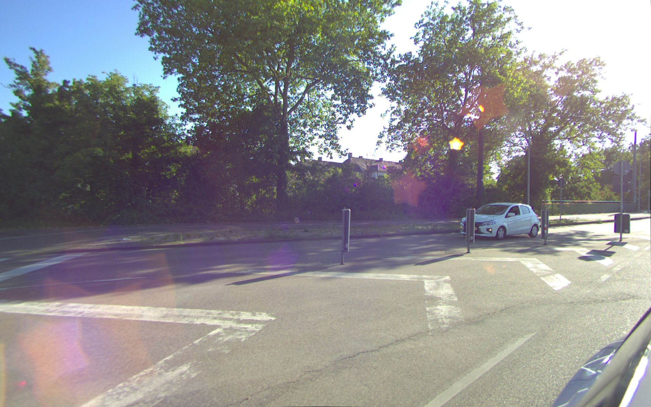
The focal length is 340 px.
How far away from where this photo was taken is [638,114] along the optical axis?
26.4m

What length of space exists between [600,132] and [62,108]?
36.2 meters

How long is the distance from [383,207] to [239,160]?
995 centimetres

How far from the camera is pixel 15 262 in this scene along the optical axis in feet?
26.4

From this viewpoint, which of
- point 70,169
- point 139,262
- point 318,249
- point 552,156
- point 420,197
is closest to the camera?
point 139,262

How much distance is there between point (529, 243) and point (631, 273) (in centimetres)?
494

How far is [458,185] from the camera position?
25.5 m

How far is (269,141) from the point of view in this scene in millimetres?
17485

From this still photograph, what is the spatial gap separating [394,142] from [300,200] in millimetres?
8217

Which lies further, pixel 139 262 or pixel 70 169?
pixel 70 169

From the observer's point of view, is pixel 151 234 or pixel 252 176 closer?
pixel 151 234

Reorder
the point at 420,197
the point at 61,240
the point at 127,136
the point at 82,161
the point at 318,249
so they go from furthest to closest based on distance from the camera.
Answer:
the point at 420,197, the point at 127,136, the point at 82,161, the point at 61,240, the point at 318,249

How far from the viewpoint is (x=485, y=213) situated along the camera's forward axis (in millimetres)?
14117

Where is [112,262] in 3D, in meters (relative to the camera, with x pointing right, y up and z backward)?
(-4.94, -1.44, -7.98)

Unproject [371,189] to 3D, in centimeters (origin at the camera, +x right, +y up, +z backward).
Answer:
(327, 63, -2167)

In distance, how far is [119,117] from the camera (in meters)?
17.7

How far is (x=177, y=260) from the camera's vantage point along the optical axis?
8297 millimetres

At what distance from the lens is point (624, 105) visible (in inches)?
1017

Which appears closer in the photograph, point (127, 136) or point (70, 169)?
point (70, 169)

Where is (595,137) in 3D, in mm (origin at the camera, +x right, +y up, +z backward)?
(22906, 4984, -28083)

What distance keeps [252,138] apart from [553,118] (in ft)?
91.0

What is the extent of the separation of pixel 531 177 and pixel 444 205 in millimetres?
11977

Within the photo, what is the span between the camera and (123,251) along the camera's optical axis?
31.7 feet
